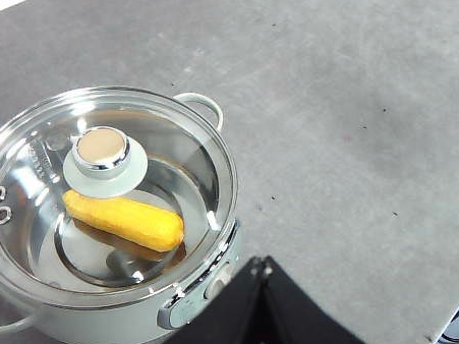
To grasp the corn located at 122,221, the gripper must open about 4.2 cm.
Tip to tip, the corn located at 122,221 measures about 13.1 cm.
